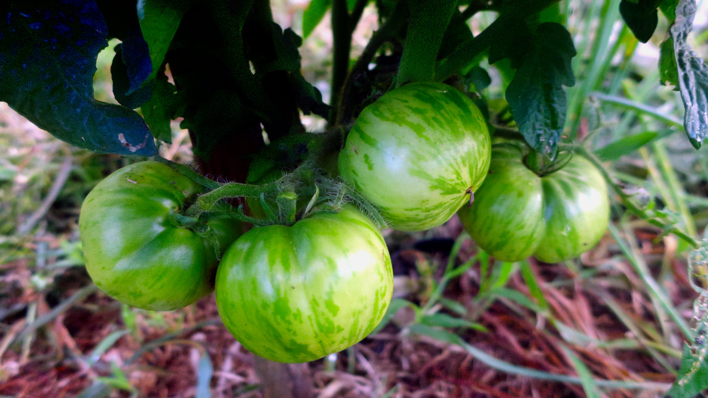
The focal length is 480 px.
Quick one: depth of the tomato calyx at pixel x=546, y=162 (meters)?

0.272 m.

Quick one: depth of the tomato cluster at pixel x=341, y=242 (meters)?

0.184 m.

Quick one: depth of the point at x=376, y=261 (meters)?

0.187 m.

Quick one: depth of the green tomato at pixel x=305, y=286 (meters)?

0.178 m.

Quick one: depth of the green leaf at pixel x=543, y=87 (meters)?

0.211 m.

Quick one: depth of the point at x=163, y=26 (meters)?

0.162 m.

